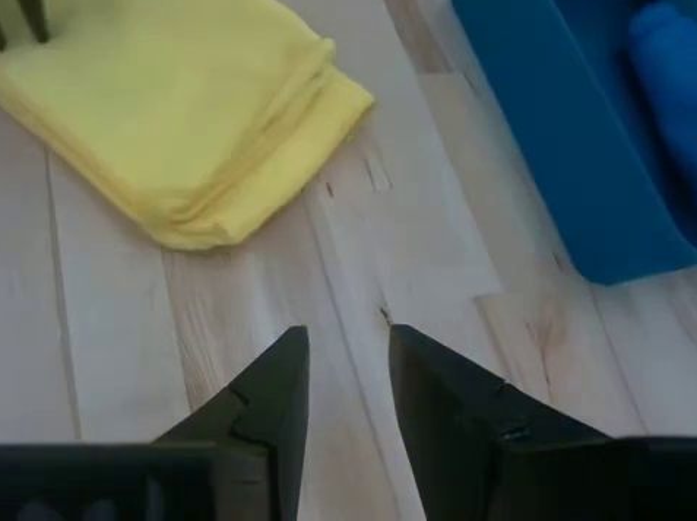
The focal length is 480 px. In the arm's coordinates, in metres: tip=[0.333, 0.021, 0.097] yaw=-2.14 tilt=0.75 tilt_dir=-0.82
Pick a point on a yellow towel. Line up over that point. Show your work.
Yellow towel: pixel (181, 91)
Spot straight below the gripper: (267, 388)
Gap right in the image ≈ -0.051 m
Gap up in the image ≈ 0.144 m
Image right, in the arm's axes = (cos(yaw), sin(yaw)) = (cos(-2.14), sin(-2.14)) = (-0.539, -0.842)
Image up, in the arm's axes = (-sin(yaw), cos(yaw)) = (0.842, -0.539)
Move = gap right · image right + gap up · image up = -0.051 · (-0.539, -0.842) + 0.144 · (0.842, -0.539) = (0.149, -0.035) m
New position = tip + move = (0.333, 0.021) + (0.149, -0.035) = (0.482, -0.014) m
Distance to move = √(0.149² + (-0.035)²) = 0.153 m
Lined up to begin with (within 0.02 m)? 0.153 ≥ 0.02, so no
